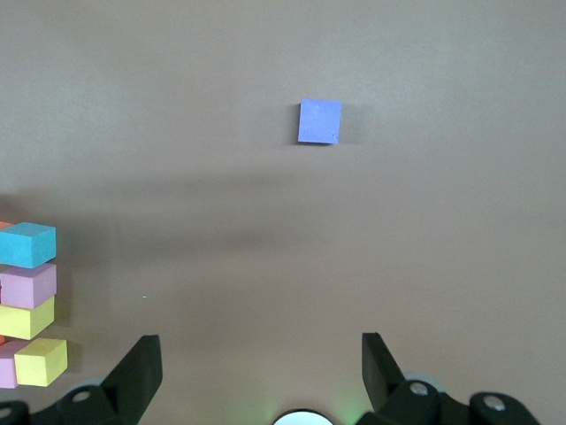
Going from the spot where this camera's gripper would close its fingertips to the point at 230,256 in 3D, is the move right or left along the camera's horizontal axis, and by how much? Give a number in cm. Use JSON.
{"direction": "left", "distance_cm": 9.0}

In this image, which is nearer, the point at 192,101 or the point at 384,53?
the point at 384,53

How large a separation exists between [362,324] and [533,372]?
342 mm

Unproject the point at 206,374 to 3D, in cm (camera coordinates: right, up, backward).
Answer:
(-16.1, -32.9, -69.6)

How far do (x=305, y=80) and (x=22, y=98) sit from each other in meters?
0.48

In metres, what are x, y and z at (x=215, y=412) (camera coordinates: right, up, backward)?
(-0.147, -0.418, -0.717)

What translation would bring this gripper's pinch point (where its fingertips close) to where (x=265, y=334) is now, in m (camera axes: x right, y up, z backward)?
(-0.027, -0.174, -0.501)

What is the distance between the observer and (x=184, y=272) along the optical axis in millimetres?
643

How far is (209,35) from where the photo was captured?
0.54 m

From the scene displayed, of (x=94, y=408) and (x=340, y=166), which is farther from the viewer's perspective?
(x=340, y=166)

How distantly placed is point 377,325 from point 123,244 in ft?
1.64

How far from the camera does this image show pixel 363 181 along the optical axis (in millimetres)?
583

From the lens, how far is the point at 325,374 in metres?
0.68

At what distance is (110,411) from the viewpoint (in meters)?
0.10

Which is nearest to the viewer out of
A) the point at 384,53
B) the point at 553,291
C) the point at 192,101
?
the point at 384,53

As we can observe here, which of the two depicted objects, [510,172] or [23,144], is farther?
[23,144]

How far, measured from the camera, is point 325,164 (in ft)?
1.90

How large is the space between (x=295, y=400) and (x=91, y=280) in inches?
18.63

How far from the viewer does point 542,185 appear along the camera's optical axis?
0.56 metres

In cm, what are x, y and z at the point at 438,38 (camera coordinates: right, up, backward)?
(23.5, 27.0, -52.2)

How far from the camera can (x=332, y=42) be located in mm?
532

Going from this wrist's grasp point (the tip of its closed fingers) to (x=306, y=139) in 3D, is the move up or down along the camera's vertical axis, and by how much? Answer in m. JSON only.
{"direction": "up", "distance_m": 0.171}

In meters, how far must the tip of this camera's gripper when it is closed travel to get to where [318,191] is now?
0.44

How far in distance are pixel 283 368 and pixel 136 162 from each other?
1.581ft

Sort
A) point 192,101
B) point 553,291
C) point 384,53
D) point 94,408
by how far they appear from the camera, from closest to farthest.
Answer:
1. point 94,408
2. point 384,53
3. point 192,101
4. point 553,291

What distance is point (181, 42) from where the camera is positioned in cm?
54.5

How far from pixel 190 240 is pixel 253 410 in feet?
1.27
